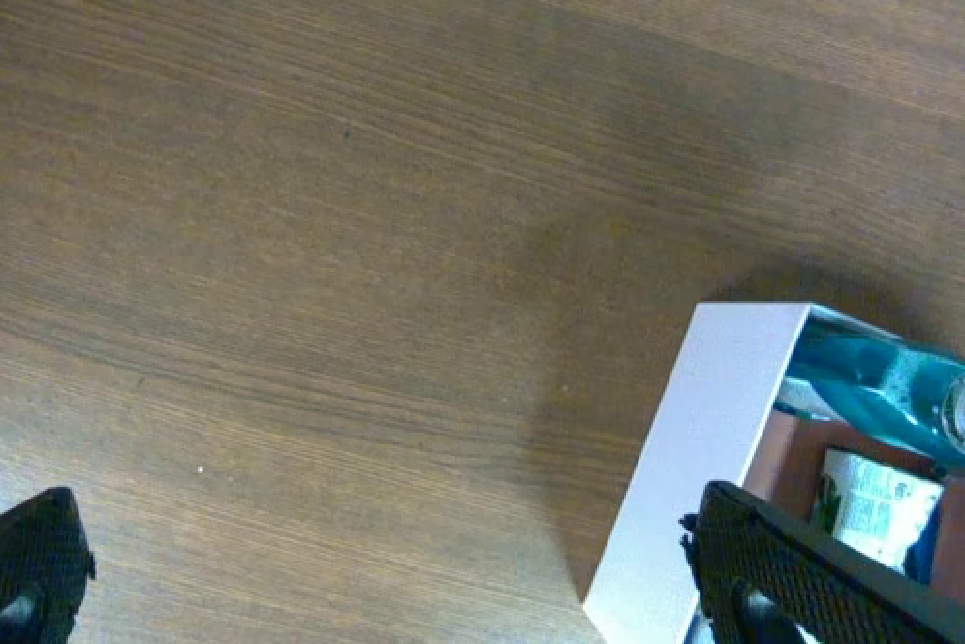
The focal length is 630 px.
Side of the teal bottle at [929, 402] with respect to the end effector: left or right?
right
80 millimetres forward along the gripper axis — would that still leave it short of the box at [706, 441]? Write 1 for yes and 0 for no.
1
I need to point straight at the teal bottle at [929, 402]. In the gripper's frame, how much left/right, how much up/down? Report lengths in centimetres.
19.2 right / 6.1 down
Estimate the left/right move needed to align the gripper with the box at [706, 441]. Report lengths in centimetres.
15.2 right
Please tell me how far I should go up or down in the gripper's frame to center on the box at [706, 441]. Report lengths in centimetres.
12.6 down
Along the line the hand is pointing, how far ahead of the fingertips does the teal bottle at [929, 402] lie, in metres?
0.114
